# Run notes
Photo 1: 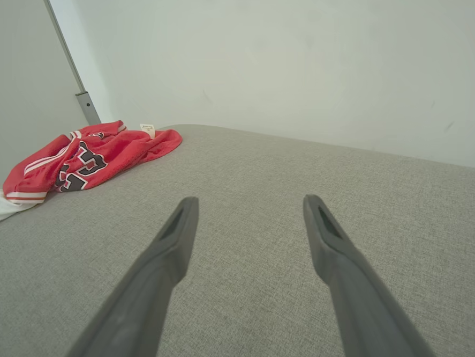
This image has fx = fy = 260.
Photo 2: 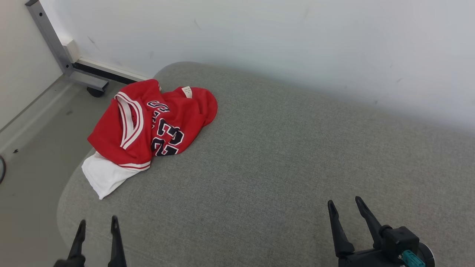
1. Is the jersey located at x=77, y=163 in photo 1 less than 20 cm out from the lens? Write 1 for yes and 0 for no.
0
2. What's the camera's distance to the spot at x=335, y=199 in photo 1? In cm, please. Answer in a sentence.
The camera is 27.0 cm from the spot at x=335, y=199 in photo 1.
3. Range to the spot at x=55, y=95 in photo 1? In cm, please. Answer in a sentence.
The spot at x=55, y=95 in photo 1 sits about 100.4 cm away.
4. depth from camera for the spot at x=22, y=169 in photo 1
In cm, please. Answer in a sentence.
The camera is 45.3 cm from the spot at x=22, y=169 in photo 1.
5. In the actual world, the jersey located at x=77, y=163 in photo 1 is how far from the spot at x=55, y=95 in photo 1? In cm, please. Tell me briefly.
77.8 cm
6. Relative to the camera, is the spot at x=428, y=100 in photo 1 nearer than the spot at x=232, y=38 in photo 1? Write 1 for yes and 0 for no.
1
